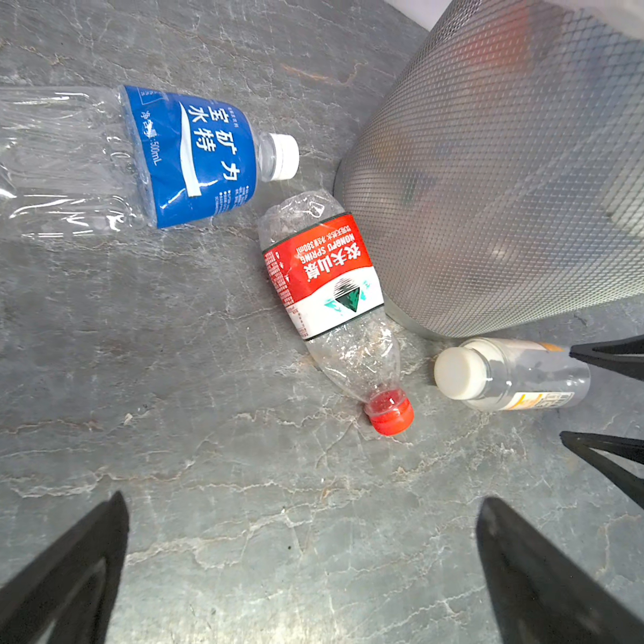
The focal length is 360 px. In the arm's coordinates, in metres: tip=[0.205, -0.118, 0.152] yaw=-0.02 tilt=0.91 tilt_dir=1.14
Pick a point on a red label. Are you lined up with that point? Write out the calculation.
Red label: at (323, 251)
Spot straight below the gripper: (178, 488)
Gap right in the image ≈ 0.071 m
Gap up in the image ≈ 0.137 m
Image right, in the arm's axes = (cos(yaw), sin(yaw)) = (cos(-0.02), sin(-0.02)) = (1.000, -0.020)
Image up, in the arm's axes = (-sin(yaw), cos(yaw)) = (0.020, 1.000)
Move = gap right × image right + gap up × image up = 0.071 × (1.000, -0.020) + 0.137 × (0.020, 1.000) = (0.074, 0.136) m
New position = tip + move = (0.205, -0.118) + (0.074, 0.136) = (0.279, 0.018) m
Distance to move = √(0.074² + 0.136²) = 0.155 m
Lined up (within 0.02 m)? 0.155 ≥ 0.02, so no
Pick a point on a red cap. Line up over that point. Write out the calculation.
Red cap: at (391, 414)
Spot straight below the gripper: (178, 488)
Gap right in the image ≈ 0.138 m
Gap up in the image ≈ 0.042 m
Image right, in the arm's axes = (cos(yaw), sin(yaw)) = (cos(-0.02), sin(-0.02)) = (1.000, -0.020)
Image up, in the arm's axes = (-sin(yaw), cos(yaw)) = (0.020, 1.000)
Move = gap right × image right + gap up × image up = 0.138 × (1.000, -0.020) + 0.042 × (0.020, 1.000) = (0.139, 0.039) m
New position = tip + move = (0.205, -0.118) + (0.139, 0.039) = (0.344, -0.079) m
Distance to move = √(0.139² + 0.039²) = 0.144 m
Lined up to begin with (within 0.02 m)? 0.144 ≥ 0.02, so no
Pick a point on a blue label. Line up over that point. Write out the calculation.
Blue label: at (195, 132)
Spot straight below the gripper: (178, 488)
Gap right in the image ≈ -0.020 m (measured in the arm's xy plane; from this camera angle, the point appears right of the landing spot)
Gap up in the image ≈ 0.191 m
Image right, in the arm's axes = (cos(yaw), sin(yaw)) = (cos(-0.02), sin(-0.02)) = (1.000, -0.020)
Image up, in the arm's axes = (-sin(yaw), cos(yaw)) = (0.020, 1.000)
Move = gap right × image right + gap up × image up = -0.020 × (1.000, -0.020) + 0.191 × (0.020, 1.000) = (-0.016, 0.191) m
New position = tip + move = (0.205, -0.118) + (-0.016, 0.191) = (0.189, 0.073) m
Distance to move = √((-0.016)² + 0.191²) = 0.192 m
Lined up to begin with (within 0.02 m)? 0.192 ≥ 0.02, so no
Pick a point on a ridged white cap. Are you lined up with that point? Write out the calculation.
Ridged white cap: at (459, 372)
Spot straight below the gripper: (178, 488)
Gap right in the image ≈ 0.204 m
Gap up in the image ≈ 0.074 m
Image right, in the arm's axes = (cos(yaw), sin(yaw)) = (cos(-0.02), sin(-0.02)) = (1.000, -0.020)
Image up, in the arm's axes = (-sin(yaw), cos(yaw)) = (0.020, 1.000)
Move = gap right × image right + gap up × image up = 0.204 × (1.000, -0.020) + 0.074 × (0.020, 1.000) = (0.205, 0.070) m
New position = tip + move = (0.205, -0.118) + (0.205, 0.070) = (0.410, -0.048) m
Distance to move = √(0.205² + 0.070²) = 0.217 m
Lined up (within 0.02 m)? 0.217 ≥ 0.02, so no
